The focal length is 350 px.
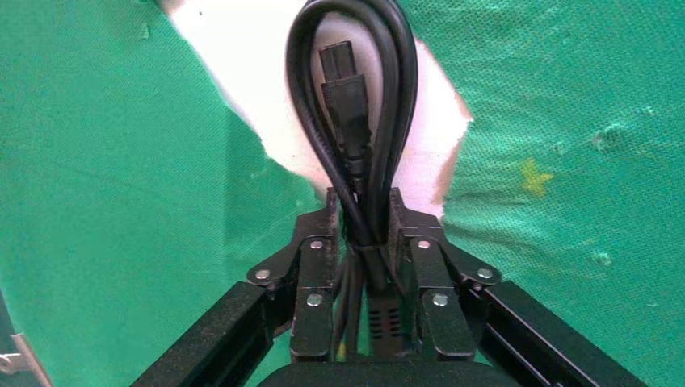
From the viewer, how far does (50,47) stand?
0.195 metres

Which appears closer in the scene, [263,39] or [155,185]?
[263,39]

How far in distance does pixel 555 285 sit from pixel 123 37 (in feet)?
0.807

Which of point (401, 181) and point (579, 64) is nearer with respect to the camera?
point (579, 64)

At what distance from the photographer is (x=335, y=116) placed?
0.490ft

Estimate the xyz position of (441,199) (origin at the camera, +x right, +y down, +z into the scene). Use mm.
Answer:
(46, 1, 164)

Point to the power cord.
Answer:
[356,130]

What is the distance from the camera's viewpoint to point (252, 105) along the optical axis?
0.563 feet

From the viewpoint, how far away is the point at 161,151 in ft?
0.653

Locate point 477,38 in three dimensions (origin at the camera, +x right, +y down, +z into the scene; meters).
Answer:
(0.052, -0.062, 0.135)

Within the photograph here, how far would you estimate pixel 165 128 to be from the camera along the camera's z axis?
0.632 ft

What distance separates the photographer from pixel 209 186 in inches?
7.82

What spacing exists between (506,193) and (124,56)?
0.202 m

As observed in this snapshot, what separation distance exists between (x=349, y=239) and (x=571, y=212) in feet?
0.316

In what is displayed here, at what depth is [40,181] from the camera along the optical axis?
239 mm

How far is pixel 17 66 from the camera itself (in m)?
0.207

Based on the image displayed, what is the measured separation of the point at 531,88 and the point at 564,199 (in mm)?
50

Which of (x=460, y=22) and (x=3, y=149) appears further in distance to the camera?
(x=3, y=149)
